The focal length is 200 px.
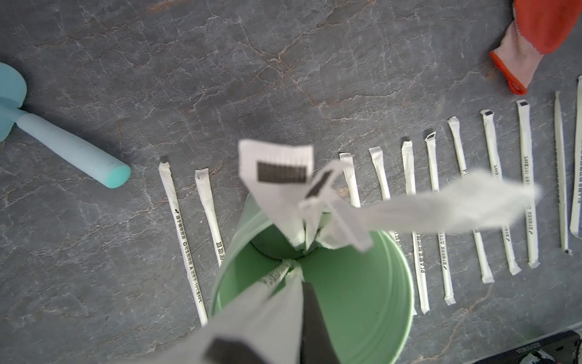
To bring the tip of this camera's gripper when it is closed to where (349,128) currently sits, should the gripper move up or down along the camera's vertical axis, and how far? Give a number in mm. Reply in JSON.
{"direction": "up", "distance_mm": 109}

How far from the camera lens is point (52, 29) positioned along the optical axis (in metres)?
0.199

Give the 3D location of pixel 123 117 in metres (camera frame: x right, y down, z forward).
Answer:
(-0.180, -0.062, 0.217)

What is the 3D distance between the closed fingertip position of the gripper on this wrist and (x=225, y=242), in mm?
174

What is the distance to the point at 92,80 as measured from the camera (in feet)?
0.685

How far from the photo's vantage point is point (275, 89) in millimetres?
233

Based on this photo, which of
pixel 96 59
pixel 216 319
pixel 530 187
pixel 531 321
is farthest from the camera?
pixel 531 321

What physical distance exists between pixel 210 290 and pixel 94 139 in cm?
20.3

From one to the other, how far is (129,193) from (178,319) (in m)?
0.154

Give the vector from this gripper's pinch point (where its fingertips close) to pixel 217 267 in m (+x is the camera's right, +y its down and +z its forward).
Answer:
(-0.093, 0.050, 0.155)

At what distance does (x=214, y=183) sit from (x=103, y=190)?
0.382 feet

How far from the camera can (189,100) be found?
0.223 m

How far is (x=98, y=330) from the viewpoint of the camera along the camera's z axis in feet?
0.791

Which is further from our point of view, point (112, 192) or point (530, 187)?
point (530, 187)

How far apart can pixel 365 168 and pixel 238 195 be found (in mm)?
160

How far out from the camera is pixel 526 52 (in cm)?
25.7

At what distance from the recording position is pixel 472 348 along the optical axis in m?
0.321

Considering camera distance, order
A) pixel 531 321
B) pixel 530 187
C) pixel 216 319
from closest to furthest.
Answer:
pixel 216 319 < pixel 530 187 < pixel 531 321

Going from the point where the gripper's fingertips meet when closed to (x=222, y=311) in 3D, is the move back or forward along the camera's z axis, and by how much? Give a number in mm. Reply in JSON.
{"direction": "back", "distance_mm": 30}

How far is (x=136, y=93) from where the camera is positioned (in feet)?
0.706

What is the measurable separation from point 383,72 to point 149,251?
1.115ft

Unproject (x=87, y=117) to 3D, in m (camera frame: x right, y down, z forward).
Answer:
(-0.214, -0.060, 0.212)

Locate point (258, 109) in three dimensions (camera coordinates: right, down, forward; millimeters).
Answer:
(-40, -74, 234)

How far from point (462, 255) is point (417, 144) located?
0.560ft

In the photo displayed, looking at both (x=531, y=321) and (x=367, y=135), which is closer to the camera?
(x=367, y=135)

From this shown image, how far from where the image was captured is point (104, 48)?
8.13 inches
